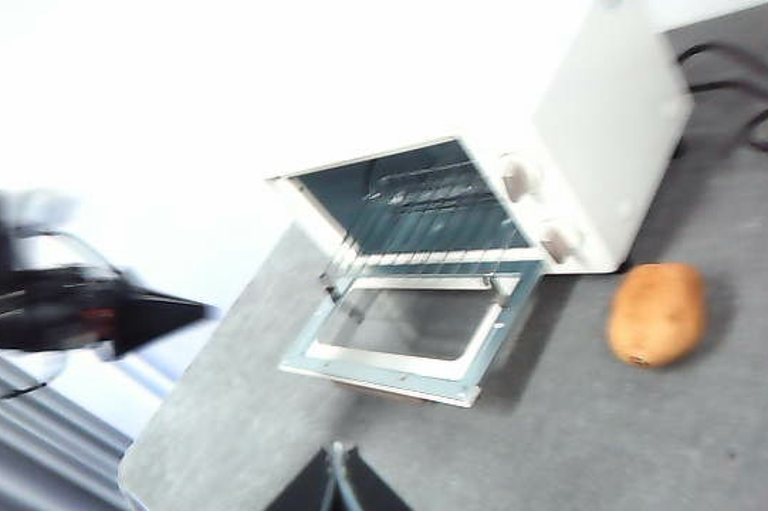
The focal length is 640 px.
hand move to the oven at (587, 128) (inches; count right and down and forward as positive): 7.4, -1.7, 15.8
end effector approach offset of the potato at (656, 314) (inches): 12.6
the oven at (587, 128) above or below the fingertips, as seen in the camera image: above
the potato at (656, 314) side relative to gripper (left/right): right
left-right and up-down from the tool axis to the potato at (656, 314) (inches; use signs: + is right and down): 8.9, 3.1
